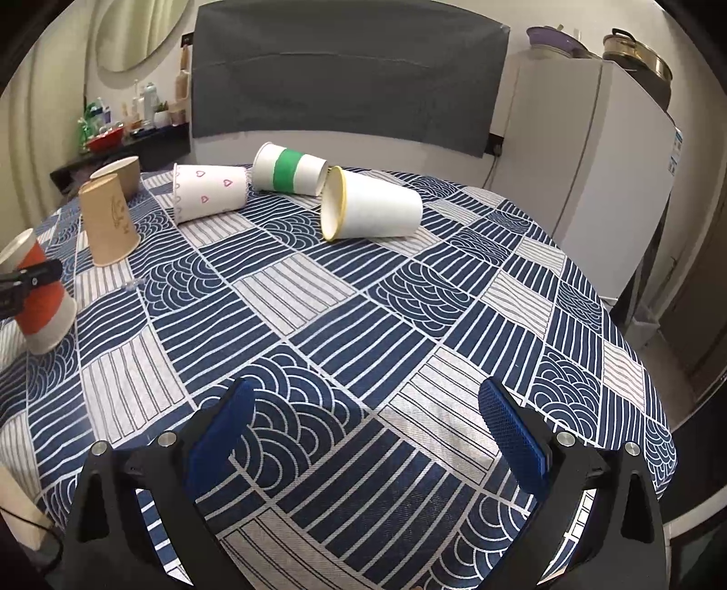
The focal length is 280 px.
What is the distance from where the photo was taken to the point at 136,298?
0.182 m

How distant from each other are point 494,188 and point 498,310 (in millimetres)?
964

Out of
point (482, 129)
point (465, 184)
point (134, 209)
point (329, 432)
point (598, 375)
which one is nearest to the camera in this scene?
point (329, 432)

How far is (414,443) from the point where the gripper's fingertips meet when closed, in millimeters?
48

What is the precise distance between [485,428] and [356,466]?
80 millimetres

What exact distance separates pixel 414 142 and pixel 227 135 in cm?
71.6

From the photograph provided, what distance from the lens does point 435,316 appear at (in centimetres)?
21.5

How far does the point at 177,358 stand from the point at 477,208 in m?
0.474

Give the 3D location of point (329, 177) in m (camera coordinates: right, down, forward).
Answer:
(-0.034, -0.129, 0.268)

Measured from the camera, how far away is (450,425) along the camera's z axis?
0.146m

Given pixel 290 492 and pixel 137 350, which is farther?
pixel 137 350

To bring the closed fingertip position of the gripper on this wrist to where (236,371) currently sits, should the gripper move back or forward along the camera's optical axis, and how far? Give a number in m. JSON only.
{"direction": "forward", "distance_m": 0.026}

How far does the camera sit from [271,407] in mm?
141

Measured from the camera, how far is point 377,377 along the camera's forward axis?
0.166 meters

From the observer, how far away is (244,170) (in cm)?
28.9

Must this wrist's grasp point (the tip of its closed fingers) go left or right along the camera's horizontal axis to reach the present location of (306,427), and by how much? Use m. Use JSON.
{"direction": "left", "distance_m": 0.031}

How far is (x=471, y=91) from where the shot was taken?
0.750 metres

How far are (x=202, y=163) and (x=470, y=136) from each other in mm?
1077

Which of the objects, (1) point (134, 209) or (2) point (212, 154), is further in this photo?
(2) point (212, 154)

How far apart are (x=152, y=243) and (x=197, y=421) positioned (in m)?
0.266

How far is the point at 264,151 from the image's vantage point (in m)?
0.318

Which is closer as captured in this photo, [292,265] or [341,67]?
[292,265]

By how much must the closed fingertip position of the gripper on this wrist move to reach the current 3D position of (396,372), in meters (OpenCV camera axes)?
(0.021, 0.008, 0.042)

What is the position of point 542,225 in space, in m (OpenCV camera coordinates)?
(0.538, -0.229, 0.687)

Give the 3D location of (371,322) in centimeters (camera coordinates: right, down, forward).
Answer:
(0.7, 1.4, 20.1)

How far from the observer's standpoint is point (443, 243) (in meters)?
0.311

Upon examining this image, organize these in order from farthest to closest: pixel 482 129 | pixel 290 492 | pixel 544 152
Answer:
1. pixel 482 129
2. pixel 544 152
3. pixel 290 492
